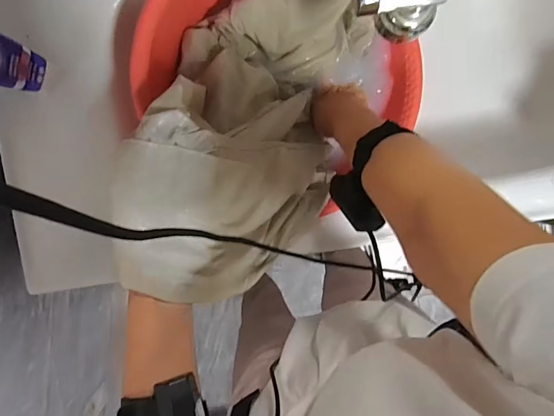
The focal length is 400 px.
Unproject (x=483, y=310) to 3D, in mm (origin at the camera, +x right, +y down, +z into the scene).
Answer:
(114, 57, 245)

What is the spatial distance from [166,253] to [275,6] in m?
0.350

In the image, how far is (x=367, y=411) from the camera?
0.290 meters

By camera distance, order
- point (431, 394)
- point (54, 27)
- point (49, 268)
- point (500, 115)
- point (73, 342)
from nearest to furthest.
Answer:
1. point (431, 394)
2. point (54, 27)
3. point (49, 268)
4. point (500, 115)
5. point (73, 342)

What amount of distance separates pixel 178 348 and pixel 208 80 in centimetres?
32.6

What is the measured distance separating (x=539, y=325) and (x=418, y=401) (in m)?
0.091

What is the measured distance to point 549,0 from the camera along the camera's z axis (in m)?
0.569

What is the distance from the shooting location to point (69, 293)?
3.049ft

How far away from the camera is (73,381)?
92.0 centimetres

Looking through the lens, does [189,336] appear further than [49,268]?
No

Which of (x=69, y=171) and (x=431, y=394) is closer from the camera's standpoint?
(x=431, y=394)

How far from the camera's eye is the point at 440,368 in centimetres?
29.5

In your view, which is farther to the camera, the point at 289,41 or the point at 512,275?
the point at 289,41

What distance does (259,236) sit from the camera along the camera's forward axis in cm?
45.5

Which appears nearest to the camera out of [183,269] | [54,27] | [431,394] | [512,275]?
[512,275]

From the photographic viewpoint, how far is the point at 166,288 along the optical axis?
0.359 m

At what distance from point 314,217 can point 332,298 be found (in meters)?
0.433

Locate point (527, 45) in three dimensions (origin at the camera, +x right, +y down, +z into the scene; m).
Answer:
(0.348, -0.231, 0.603)

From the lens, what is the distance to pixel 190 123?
1.247ft

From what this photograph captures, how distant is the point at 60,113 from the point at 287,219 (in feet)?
1.128

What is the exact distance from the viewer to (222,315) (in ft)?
4.800

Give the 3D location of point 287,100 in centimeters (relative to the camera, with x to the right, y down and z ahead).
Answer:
(1.1, -14.7, 54.6)

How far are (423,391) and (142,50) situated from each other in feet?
1.374
